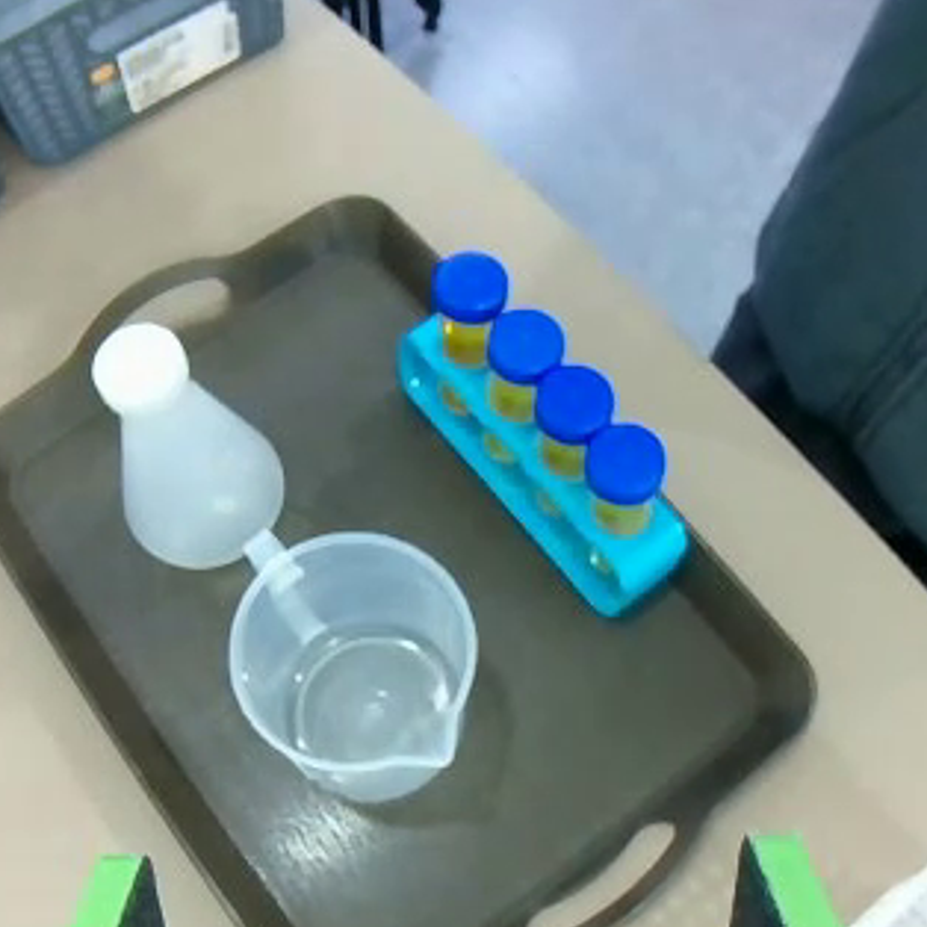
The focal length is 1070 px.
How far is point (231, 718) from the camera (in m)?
0.51
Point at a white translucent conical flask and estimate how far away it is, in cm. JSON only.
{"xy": [205, 485], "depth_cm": 48.9}
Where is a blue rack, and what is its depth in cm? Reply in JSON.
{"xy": [612, 568], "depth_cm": 48.3}
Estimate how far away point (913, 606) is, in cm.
53.1
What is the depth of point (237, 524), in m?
0.52
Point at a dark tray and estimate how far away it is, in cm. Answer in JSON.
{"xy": [612, 730], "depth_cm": 50.7}
